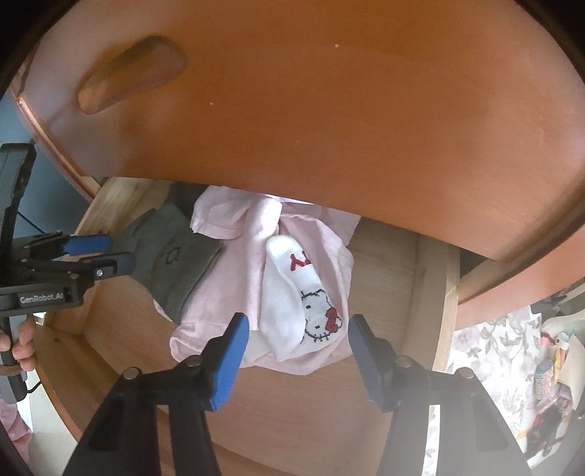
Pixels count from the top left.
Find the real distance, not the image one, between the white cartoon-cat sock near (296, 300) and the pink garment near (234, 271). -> around 5.5 cm
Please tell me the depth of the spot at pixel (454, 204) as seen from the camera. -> around 6.5 cm
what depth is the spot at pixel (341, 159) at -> around 6.9 cm
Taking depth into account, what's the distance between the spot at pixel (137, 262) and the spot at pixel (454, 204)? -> around 24.7 cm
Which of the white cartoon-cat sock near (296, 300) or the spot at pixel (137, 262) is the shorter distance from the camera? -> the white cartoon-cat sock near (296, 300)
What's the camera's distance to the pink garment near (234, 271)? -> around 16.0 cm
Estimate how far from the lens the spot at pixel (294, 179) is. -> around 8.7 cm
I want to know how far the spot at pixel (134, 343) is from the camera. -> around 17.5 cm
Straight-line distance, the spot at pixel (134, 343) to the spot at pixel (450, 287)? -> around 27.9 cm
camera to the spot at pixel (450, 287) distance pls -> around 11.2 cm
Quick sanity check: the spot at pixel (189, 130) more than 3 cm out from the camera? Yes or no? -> yes
